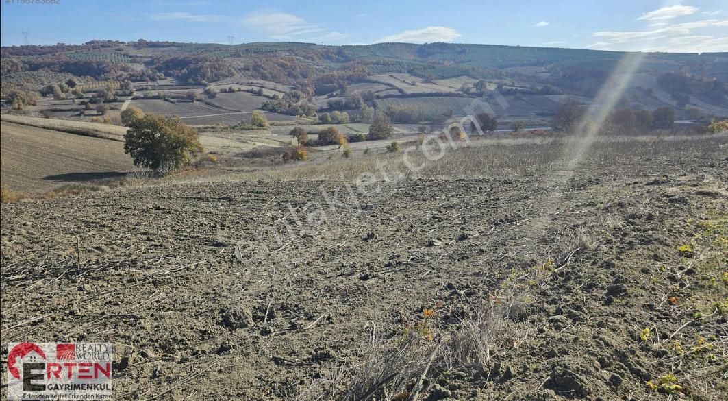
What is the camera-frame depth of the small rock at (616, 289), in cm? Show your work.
Opposite edges: (606, 292), (627, 290)
Physical span across the line of sight: about 23.5 cm
Span in the image = sqrt((627 - 606)^2 + (292 - 290)^2) = 21 px
Focal length: about 410 px
Distance from the camera = focal length * physical span / span in the image = 410 * 23.5 / 21 = 458.8 cm
